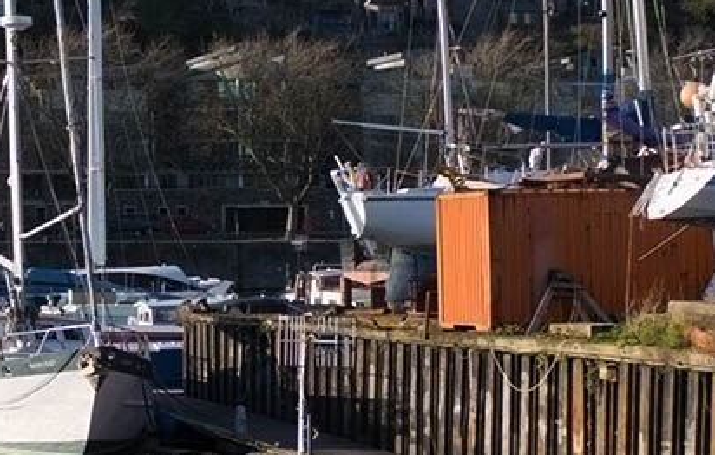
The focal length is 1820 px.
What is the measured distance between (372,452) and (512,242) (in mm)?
4892

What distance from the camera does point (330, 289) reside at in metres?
54.6

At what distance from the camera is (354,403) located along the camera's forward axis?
1360 inches

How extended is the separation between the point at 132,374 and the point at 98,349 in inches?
33.5

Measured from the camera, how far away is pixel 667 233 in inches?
1252

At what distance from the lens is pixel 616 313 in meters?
30.8

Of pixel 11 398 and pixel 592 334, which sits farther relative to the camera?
pixel 11 398

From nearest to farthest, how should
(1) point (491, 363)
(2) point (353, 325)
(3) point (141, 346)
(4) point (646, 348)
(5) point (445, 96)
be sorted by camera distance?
1. (4) point (646, 348)
2. (1) point (491, 363)
3. (2) point (353, 325)
4. (3) point (141, 346)
5. (5) point (445, 96)

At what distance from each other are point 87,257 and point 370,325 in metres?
6.87

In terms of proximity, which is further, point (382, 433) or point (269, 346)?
point (269, 346)

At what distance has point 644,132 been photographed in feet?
125

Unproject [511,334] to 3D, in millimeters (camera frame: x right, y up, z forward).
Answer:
(2453, -1705, 29008)

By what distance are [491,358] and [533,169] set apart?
13.0 m

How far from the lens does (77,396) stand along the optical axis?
36659 millimetres

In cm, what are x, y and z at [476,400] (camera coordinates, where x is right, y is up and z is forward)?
(193, -280, 2946)

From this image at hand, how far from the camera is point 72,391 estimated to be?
3670 centimetres

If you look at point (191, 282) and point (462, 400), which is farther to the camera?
point (191, 282)

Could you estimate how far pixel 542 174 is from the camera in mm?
34708

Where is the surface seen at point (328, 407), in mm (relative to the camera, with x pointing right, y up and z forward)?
(-561, -3526, 35722)

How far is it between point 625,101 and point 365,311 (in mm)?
8323

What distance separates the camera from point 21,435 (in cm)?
3762

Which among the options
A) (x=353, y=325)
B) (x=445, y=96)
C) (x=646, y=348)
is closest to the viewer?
(x=646, y=348)

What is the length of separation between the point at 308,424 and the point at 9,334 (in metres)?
9.32
